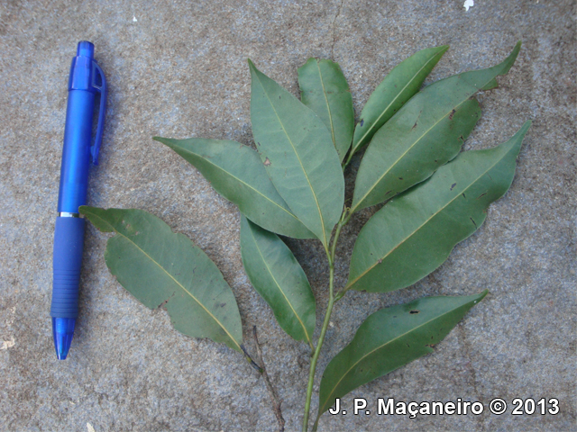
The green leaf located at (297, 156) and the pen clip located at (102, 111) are 10.0 cm apart.
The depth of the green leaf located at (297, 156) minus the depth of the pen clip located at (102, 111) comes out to -3.2 cm.
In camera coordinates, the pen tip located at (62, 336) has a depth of 21.9 cm.
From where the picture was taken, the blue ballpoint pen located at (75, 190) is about 22.6 cm away.
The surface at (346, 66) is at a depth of 22.9 cm.
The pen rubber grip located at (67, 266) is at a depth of 22.2 cm.
